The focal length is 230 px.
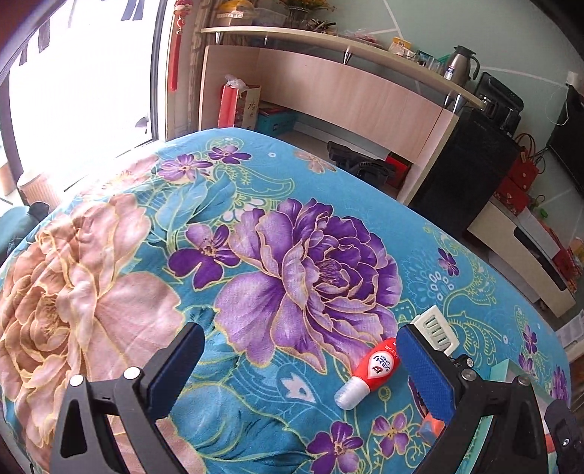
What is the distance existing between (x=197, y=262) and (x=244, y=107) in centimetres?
120.8

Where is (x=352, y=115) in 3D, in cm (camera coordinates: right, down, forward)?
(34.8, -73.0, 120.0)

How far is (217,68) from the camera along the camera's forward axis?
3.290 ft

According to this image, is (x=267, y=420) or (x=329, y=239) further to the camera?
(x=329, y=239)

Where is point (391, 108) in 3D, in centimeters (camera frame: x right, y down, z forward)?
(54.2, -73.0, 105.6)

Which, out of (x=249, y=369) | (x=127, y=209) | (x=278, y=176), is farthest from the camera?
(x=278, y=176)

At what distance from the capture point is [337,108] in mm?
1219

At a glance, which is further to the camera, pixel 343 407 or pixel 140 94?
pixel 140 94

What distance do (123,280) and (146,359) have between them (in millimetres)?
75

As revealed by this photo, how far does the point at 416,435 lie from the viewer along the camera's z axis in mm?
121

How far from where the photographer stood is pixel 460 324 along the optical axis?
21.1 cm

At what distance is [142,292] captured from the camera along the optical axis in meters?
0.163

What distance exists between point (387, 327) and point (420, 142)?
1.254 m

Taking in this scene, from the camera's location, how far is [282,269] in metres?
0.216

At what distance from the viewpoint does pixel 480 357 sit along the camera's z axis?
182 millimetres

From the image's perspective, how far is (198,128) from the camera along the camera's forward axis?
4.084 feet

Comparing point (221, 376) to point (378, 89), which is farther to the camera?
point (378, 89)

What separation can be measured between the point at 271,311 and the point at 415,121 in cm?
129.8

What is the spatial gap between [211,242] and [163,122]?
135.2 centimetres

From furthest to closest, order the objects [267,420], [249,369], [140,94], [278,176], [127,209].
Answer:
[140,94]
[278,176]
[127,209]
[249,369]
[267,420]

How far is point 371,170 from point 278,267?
0.886m

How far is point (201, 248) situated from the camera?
0.683ft

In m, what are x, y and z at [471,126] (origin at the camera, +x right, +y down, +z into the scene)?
(0.828, -0.545, 0.742)
